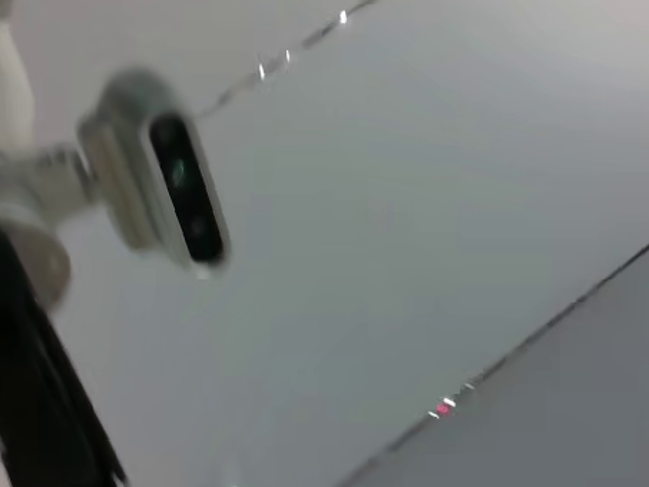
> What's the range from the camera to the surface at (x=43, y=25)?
approximately 29.9 in
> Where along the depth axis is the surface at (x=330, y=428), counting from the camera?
approximately 35.3 in
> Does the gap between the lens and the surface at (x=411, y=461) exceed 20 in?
yes
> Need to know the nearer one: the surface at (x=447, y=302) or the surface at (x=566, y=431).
the surface at (x=566, y=431)
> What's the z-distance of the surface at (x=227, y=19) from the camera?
approximately 31.5 in
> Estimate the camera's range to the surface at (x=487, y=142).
approximately 35.2 in
